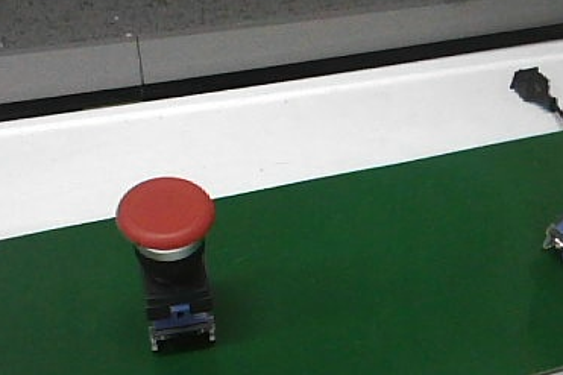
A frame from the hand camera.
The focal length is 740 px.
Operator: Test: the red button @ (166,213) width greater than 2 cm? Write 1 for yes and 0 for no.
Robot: 1
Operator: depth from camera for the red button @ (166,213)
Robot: 27.7 cm, roughly.
